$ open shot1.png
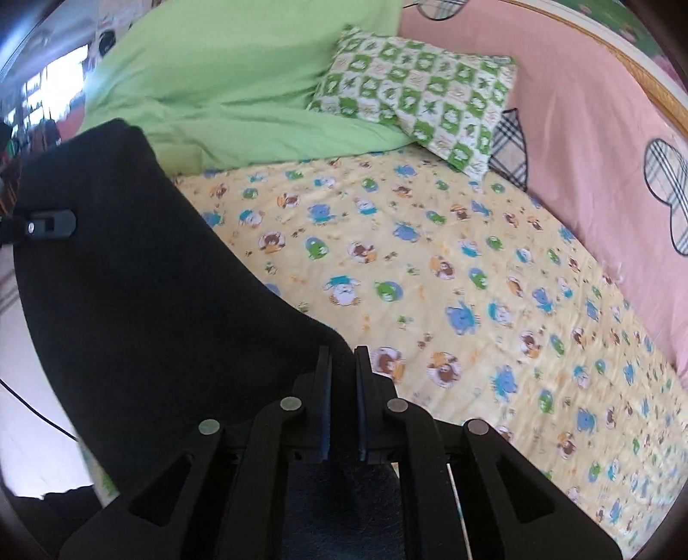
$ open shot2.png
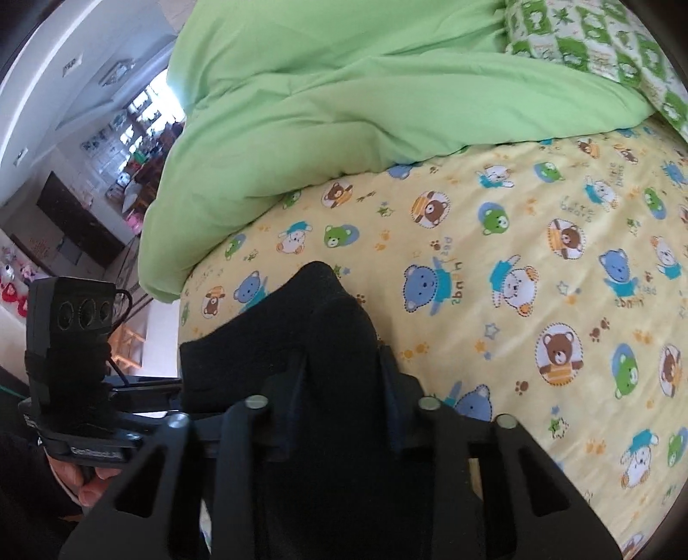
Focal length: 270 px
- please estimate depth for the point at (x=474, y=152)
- 15.9 cm
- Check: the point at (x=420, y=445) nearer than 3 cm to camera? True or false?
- false
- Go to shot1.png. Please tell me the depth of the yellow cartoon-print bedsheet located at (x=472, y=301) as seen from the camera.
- 25.2 cm
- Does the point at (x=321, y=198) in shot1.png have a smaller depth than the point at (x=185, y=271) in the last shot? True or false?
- false
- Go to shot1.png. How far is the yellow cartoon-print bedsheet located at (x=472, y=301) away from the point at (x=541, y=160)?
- 30.6 cm
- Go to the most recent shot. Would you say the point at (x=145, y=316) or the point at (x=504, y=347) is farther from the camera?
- the point at (x=145, y=316)
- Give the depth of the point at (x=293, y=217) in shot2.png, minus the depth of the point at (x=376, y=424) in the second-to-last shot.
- 14.1 cm
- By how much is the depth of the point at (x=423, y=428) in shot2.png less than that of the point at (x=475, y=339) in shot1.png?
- 15.6 cm
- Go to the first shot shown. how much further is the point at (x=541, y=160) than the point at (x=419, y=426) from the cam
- 24.8 cm
